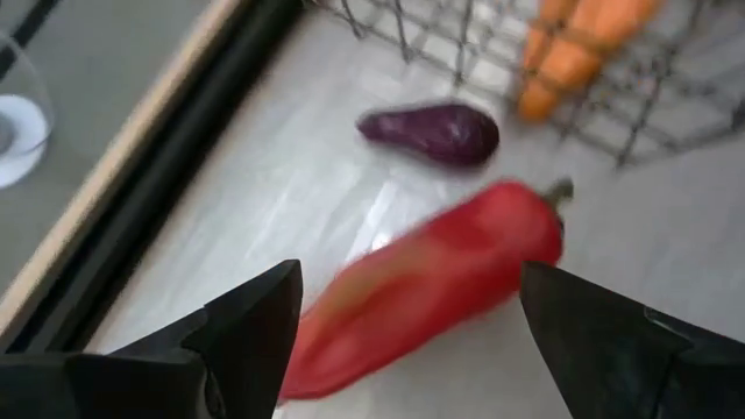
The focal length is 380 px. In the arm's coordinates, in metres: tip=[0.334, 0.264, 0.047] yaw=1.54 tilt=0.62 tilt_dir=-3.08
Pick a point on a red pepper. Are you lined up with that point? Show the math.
Red pepper: at (440, 275)
Spot straight below the gripper: (410, 281)
Error right in the image ≈ 0.009 m
Error up in the image ≈ 0.001 m
Image right, in the arm's axes = (cos(yaw), sin(yaw)) = (cos(1.54), sin(1.54)) = (0.031, 1.000)
Image up, in the arm's axes = (-sin(yaw), cos(yaw)) = (-1.000, 0.031)
Move = error right · image right + error up · image up = 0.009 · (0.031, 1.000) + 0.001 · (-1.000, 0.031) = (-0.001, 0.009) m
Goal = tip + move = (0.334, 0.264) + (-0.001, 0.009) = (0.333, 0.273) m
Length of the move = √((-0.001)² + 0.009²) = 0.009 m
Lined up (within 0.02 m)? 0.009 < 0.02, so yes
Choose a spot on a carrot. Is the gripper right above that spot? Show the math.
Carrot: at (607, 21)
Spot straight below the gripper: (410, 281)
Error right in the image ≈ 0.074 m
Error up in the image ≈ 0.092 m
Image right, in the arm's axes = (cos(yaw), sin(yaw)) = (cos(1.54), sin(1.54)) = (0.031, 1.000)
Image up, in the arm's axes = (-sin(yaw), cos(yaw)) = (-1.000, 0.031)
Move = error right · image right + error up · image up = 0.074 · (0.031, 1.000) + 0.092 · (-1.000, 0.031) = (-0.090, 0.077) m
Goal = tip + move = (0.334, 0.264) + (-0.090, 0.077) = (0.244, 0.341) m
Length of the move = √((-0.090)² + 0.077²) = 0.118 m
Lined up (within 0.02 m)? 0.118 ≥ 0.02, so no
